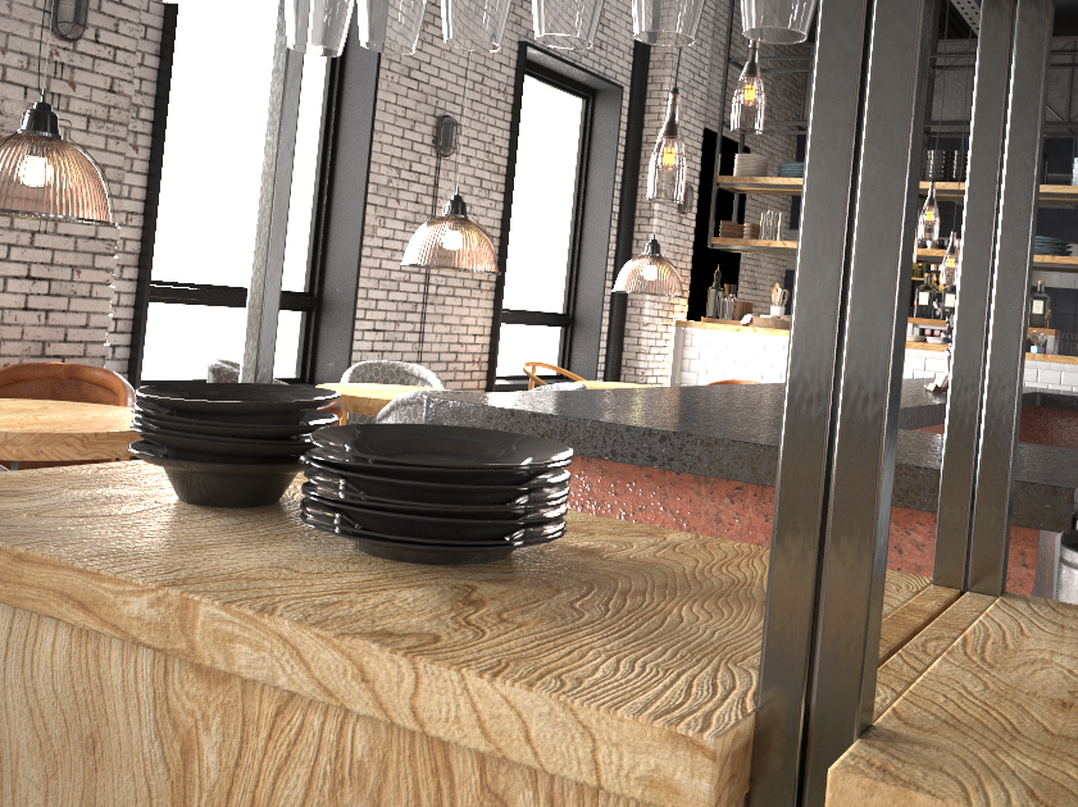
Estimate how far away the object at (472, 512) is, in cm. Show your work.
Edge pixels: (305, 497), (567, 505)
Physical size ≈ 30.6 cm
Size in pixels = √((567 − 305)² + (505 − 497)²) = 262 px
Focal length ≈ 1140 px
Depth = focal length × physical size / size in pixels = 1140 × 30.6 / 262 = 133.1 cm
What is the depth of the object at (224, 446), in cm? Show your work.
Edge pixels: (139, 436), (309, 450)
Physical size ≈ 22.6 cm
Size in pixels = √((309 − 139)² + (450 − 436)²) = 171 px
Depth = focal length × physical size / size in pixels = 1140 × 22.6 / 171 = 150.7 cm
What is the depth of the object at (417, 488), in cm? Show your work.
Edge pixels: (304, 475), (568, 488)
Physical size ≈ 31.0 cm
Size in pixels = √((568 − 304)² + (488 − 475)²) = 264 px
Depth = focal length × physical size / size in pixels = 1140 × 31.0 / 264 = 133.9 cm
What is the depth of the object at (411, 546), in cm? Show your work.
Edge pixels: (303, 521), (564, 533)
Physical size ≈ 30.6 cm
Size in pixels = √((564 − 303)² + (533 − 521)²) = 261 px
Depth = focal length × physical size / size in pixels = 1140 × 30.6 / 261 = 133.7 cm
